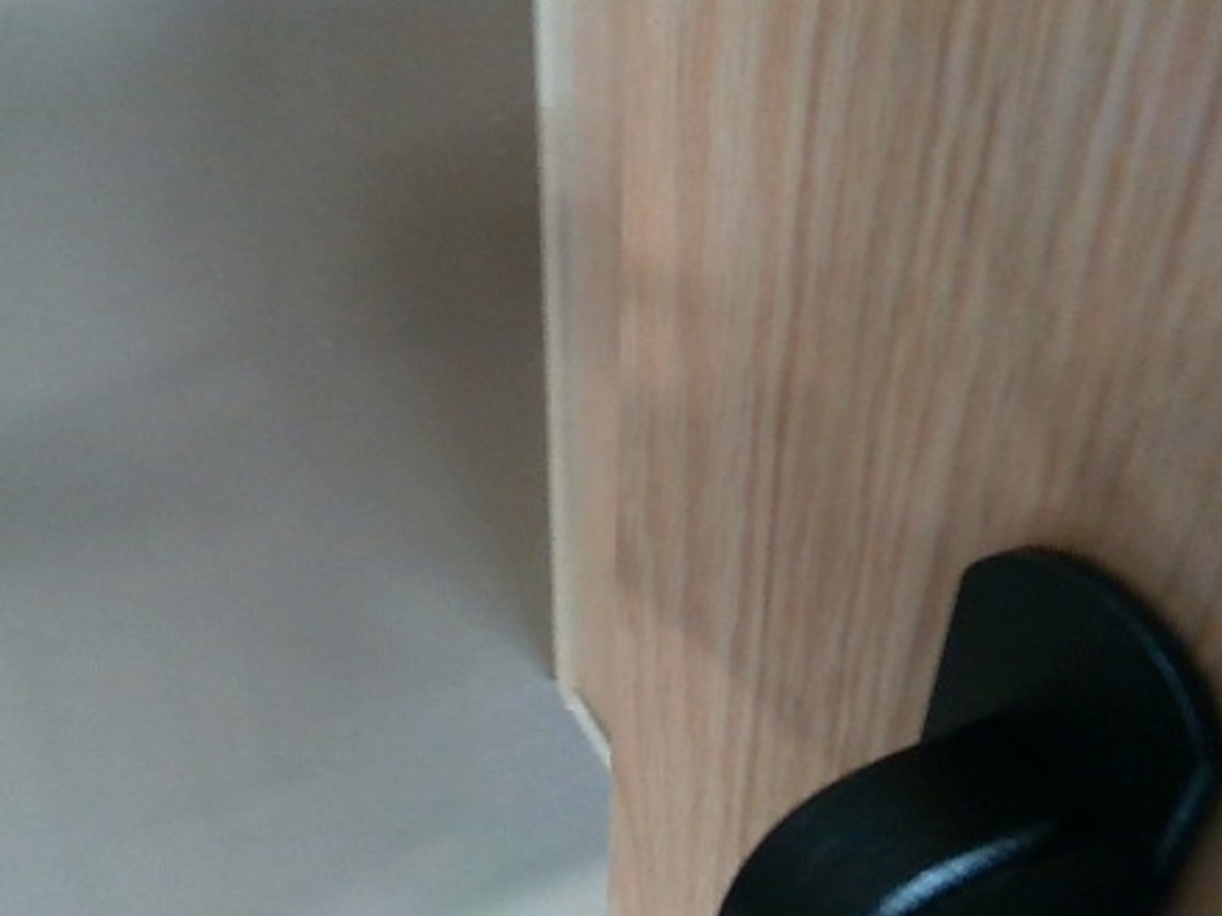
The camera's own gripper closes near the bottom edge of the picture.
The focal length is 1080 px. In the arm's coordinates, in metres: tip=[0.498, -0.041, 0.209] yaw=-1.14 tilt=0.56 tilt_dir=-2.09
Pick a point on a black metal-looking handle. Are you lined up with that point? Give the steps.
Black metal-looking handle: at (1025, 839)
Where the gripper would land: (204, 336)
Error right in the image ≈ 0.054 m
Error up in the image ≈ 0.046 m, ignoring height (the point only appears below the landing spot because of the viewpoint)
Image right, in the arm's axes = (cos(yaw), sin(yaw)) = (cos(-1.14), sin(-1.14)) = (0.418, -0.909)
Image up, in the arm's axes = (-sin(yaw), cos(yaw)) = (0.909, 0.418)
Move = error right × image right + error up × image up = 0.054 × (0.418, -0.909) + 0.046 × (0.909, 0.418) = (0.064, -0.030) m
Target = tip + move = (0.498, -0.041) + (0.064, -0.030) = (0.562, -0.071) m
Length of the move = √(0.064² + (-0.030)²) = 0.071 m
Lined up (within 0.02 m)? 0.071 ≥ 0.02, so no
